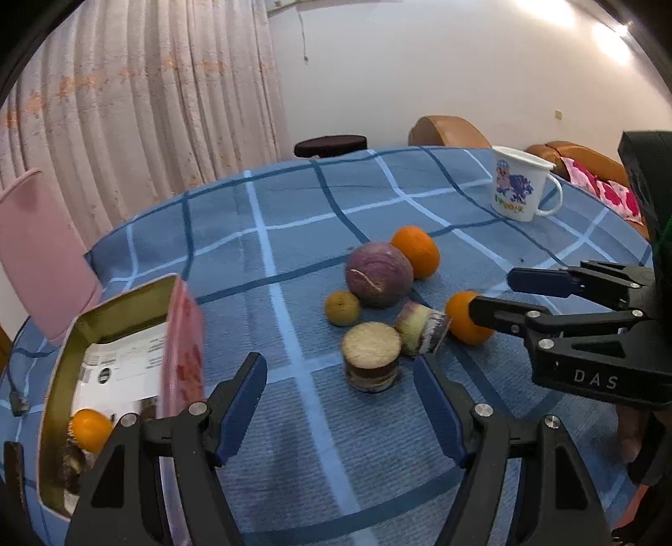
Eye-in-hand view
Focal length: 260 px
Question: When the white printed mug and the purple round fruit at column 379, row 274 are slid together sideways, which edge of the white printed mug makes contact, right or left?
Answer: Left

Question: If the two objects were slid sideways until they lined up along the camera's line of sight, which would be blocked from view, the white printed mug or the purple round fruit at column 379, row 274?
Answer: The white printed mug

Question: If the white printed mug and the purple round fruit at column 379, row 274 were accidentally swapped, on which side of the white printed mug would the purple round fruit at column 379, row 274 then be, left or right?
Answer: Right

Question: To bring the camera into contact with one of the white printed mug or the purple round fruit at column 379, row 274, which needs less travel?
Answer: The purple round fruit

